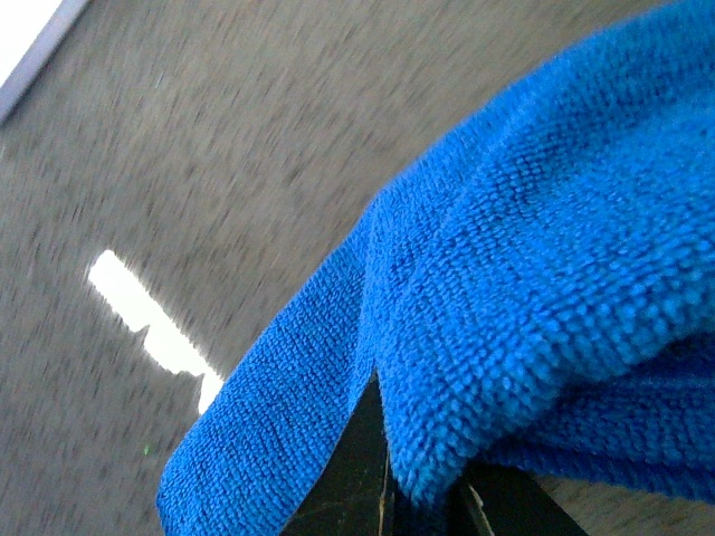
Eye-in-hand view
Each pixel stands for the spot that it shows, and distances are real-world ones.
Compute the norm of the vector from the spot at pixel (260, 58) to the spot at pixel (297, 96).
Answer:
2.8 centimeters
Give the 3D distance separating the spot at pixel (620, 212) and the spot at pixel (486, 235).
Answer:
2.0 centimeters
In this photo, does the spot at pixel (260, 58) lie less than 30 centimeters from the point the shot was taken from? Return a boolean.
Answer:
true
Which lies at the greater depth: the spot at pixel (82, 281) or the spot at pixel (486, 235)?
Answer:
the spot at pixel (82, 281)
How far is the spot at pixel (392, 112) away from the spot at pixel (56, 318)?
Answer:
17.9 centimeters
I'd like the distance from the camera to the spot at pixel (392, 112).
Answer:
17.2 centimeters
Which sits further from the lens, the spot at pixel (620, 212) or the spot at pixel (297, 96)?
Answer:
the spot at pixel (297, 96)
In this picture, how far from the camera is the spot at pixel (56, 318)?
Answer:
20.7 centimeters
